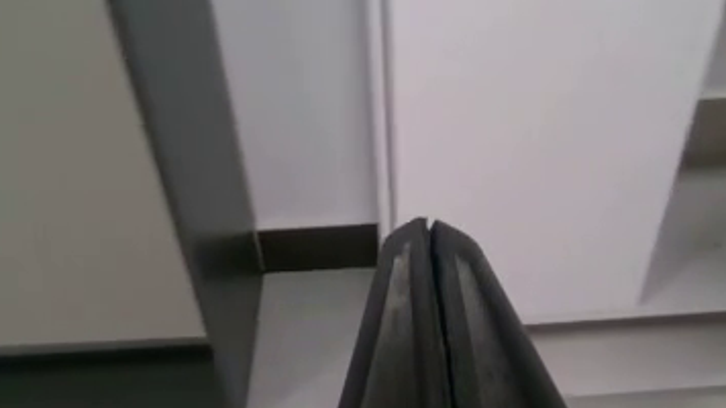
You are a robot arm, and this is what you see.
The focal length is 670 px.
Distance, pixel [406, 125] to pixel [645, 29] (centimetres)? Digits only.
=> 18
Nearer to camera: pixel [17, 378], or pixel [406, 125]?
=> pixel [406, 125]
